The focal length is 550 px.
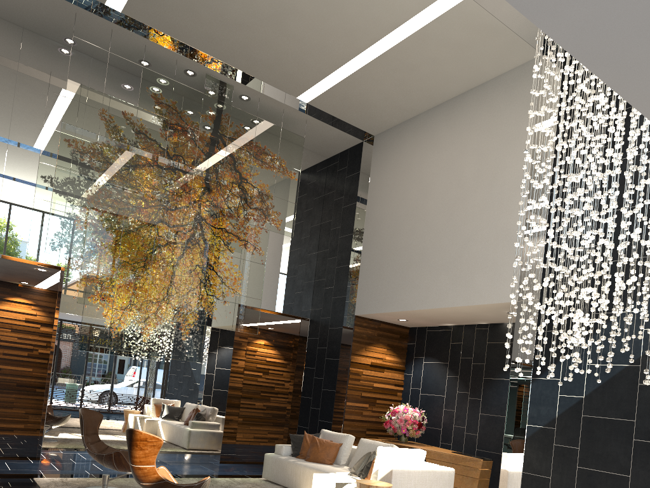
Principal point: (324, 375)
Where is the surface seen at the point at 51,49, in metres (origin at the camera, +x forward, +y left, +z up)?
(7.74, 3.87, 4.61)

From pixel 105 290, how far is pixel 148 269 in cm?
67

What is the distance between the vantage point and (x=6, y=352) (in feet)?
33.1

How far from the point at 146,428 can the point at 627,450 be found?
6.71 metres

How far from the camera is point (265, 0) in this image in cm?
648

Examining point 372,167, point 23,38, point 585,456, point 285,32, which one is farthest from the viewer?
point 372,167

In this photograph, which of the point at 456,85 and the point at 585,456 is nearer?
the point at 585,456

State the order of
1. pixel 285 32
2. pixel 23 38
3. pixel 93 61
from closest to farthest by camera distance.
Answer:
pixel 285 32
pixel 23 38
pixel 93 61

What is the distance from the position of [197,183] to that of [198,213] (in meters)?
0.43

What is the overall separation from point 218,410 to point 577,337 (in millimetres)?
6253

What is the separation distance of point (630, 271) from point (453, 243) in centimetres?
349

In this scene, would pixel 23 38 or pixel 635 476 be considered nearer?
pixel 635 476

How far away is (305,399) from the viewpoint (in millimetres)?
10296

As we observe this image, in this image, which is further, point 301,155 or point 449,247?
point 301,155

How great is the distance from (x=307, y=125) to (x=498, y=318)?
4.66 m

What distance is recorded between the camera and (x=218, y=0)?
21.6 ft

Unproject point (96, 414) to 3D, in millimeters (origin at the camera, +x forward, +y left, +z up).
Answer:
(6491, 2714, -462)

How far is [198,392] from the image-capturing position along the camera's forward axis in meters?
9.22

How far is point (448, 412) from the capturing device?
9.13m

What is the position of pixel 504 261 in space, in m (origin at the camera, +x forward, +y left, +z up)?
(7.00, -2.29, 1.46)

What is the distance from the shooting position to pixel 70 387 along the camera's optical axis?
26.4 ft

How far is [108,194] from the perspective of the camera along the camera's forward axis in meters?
7.38

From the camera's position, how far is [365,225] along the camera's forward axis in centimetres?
941
